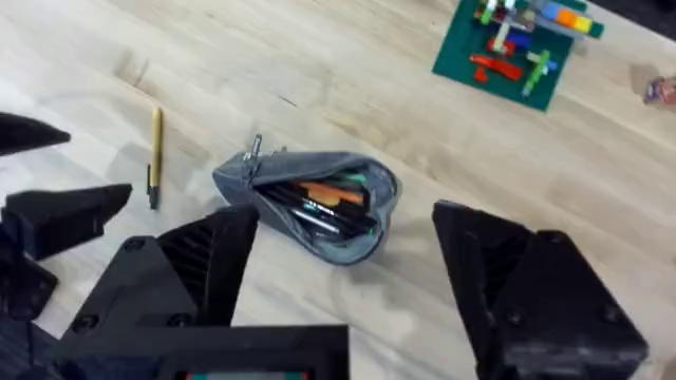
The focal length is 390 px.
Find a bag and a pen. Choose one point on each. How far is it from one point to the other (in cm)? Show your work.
Bag: pixel (312, 206), depth ~ 48.6 cm
Pen: pixel (155, 153), depth ~ 54.4 cm
Gap in the image plane ~ 23.6 cm
Depth gap = 54.4 - 48.6 = 5.8 cm
Straight-line distance = sqrt(gap in the image plane**2 + depth gap**2) = sqrt(23.6**2 + 5.8**2) = 24.3 cm
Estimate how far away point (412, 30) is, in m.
0.54
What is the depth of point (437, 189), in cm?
51.4
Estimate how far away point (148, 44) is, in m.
0.57
